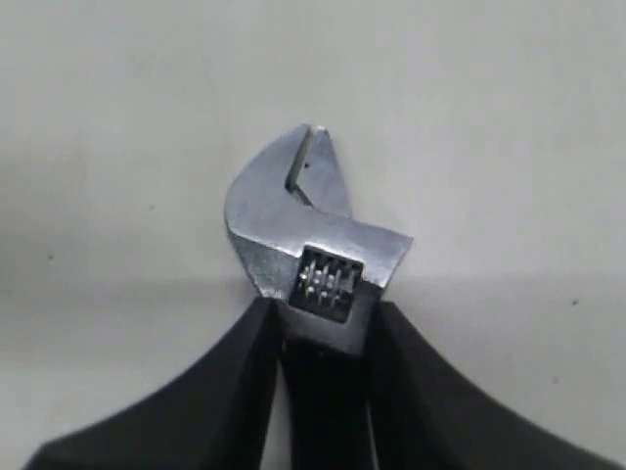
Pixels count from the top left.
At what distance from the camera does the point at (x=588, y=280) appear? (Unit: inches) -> Estimated at 5.2 inches.
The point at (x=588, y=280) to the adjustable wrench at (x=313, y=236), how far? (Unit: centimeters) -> Close to 7.6 centimeters.
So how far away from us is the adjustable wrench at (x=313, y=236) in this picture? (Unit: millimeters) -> Somewhere near 122 millimeters.
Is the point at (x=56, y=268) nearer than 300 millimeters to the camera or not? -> Yes
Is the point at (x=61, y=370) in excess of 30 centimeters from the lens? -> No
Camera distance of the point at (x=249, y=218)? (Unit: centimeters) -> The point at (x=249, y=218) sits about 12.6 centimeters away.
